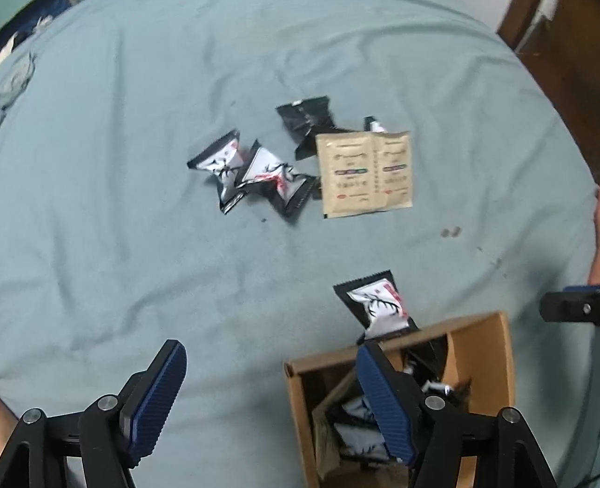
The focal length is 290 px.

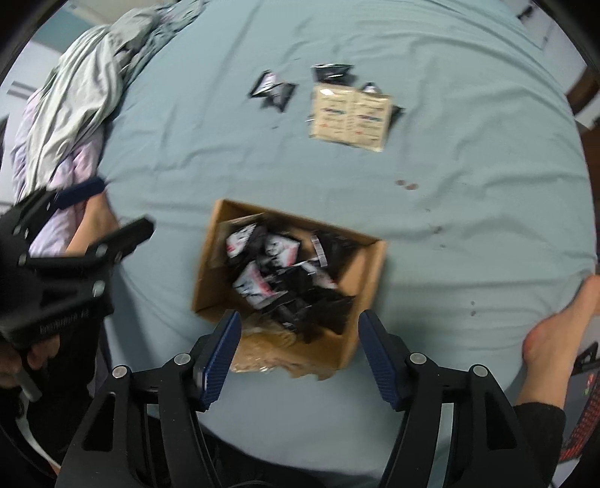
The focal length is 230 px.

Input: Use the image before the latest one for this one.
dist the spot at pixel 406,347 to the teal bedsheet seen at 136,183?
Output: From the spot at pixel 406,347 to the teal bedsheet seen at 136,183 it is 29.8 cm.
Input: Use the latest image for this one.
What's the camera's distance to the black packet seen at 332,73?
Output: The black packet seen at 332,73 is at a depth of 23.6 cm.
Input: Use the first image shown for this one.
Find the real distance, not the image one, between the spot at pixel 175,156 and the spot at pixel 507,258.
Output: The distance of the spot at pixel 175,156 from the spot at pixel 507,258 is about 37.7 cm.
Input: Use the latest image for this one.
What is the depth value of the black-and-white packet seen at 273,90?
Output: From where the picture was taken, the black-and-white packet seen at 273,90 is about 26.1 cm away.
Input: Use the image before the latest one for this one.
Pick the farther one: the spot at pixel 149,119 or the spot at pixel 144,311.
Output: Ranking the spot at pixel 149,119 and the spot at pixel 144,311 by depth, the farther comes out as the spot at pixel 149,119.
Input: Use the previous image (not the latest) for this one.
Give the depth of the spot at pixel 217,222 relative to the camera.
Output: From where the picture was taken, the spot at pixel 217,222 is about 25.0 cm away.
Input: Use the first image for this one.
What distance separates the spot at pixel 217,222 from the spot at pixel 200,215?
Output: As the crow flies, the spot at pixel 217,222 to the spot at pixel 200,215 is 1.9 cm.
